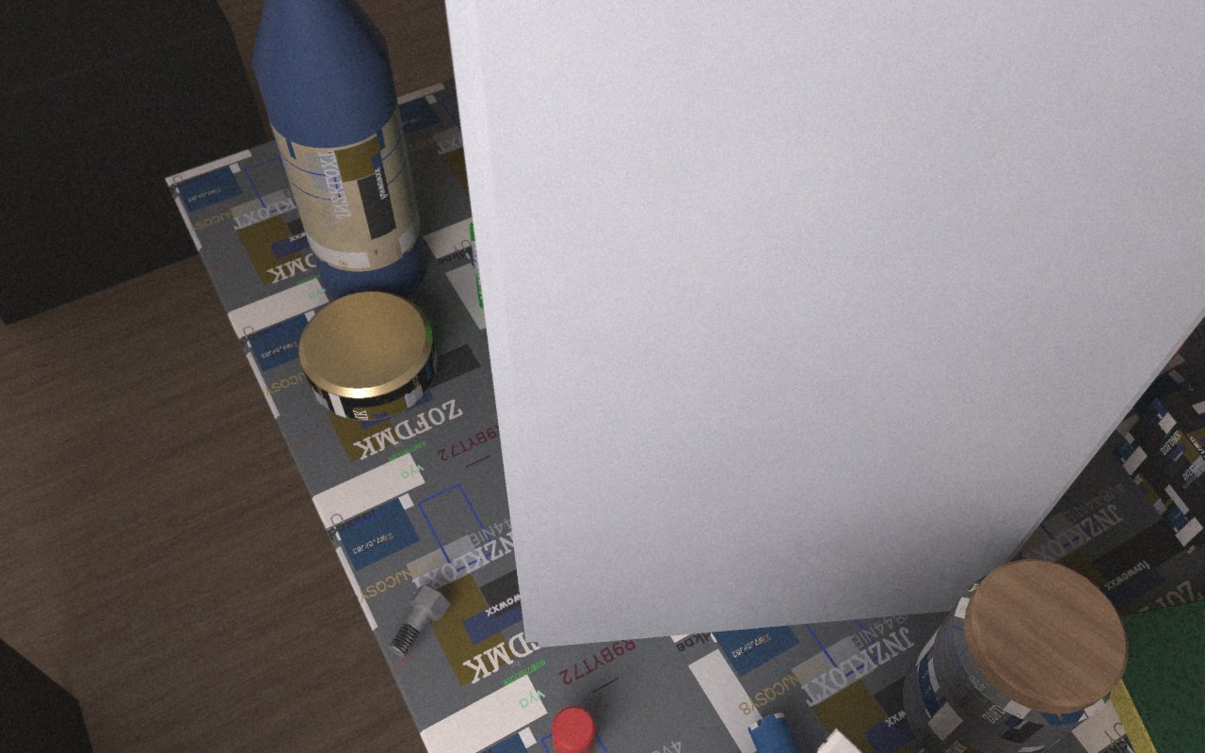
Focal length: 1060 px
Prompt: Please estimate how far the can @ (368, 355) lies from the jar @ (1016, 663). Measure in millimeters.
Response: 411 mm

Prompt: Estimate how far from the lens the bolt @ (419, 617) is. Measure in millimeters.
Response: 593 mm

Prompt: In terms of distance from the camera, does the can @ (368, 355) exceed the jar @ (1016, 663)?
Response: yes

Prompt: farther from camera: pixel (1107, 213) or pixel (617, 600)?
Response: pixel (617, 600)

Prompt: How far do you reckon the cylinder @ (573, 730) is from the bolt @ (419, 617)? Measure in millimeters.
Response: 111 mm

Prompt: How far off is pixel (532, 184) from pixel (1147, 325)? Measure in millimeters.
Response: 239 mm

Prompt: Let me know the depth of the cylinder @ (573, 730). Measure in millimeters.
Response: 544 mm

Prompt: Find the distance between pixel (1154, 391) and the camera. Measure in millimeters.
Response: 705 mm

